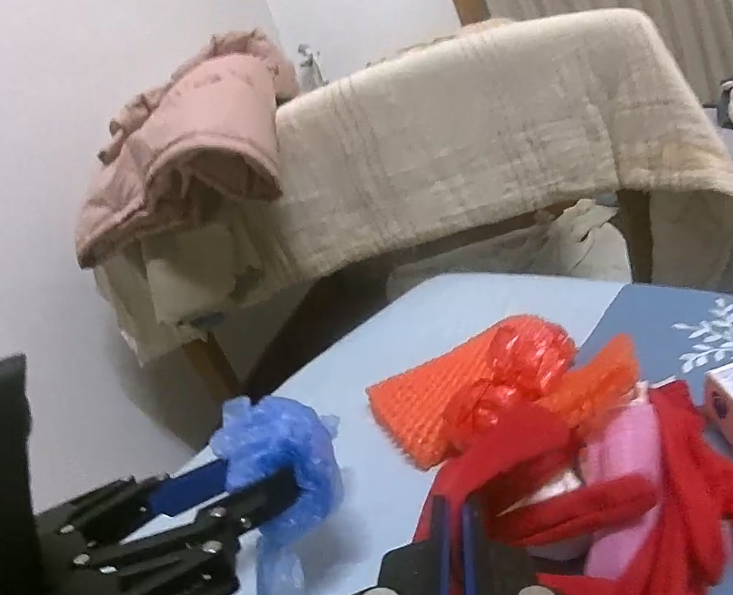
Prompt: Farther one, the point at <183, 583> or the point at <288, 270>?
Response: the point at <288, 270>

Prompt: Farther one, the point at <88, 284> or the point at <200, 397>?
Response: the point at <200, 397>

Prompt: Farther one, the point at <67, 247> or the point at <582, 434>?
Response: the point at <67, 247>

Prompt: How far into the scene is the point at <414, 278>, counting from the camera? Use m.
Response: 2.122 m

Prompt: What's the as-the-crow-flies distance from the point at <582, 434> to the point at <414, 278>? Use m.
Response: 1.957 m

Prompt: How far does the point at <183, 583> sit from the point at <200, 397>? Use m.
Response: 1.189 m

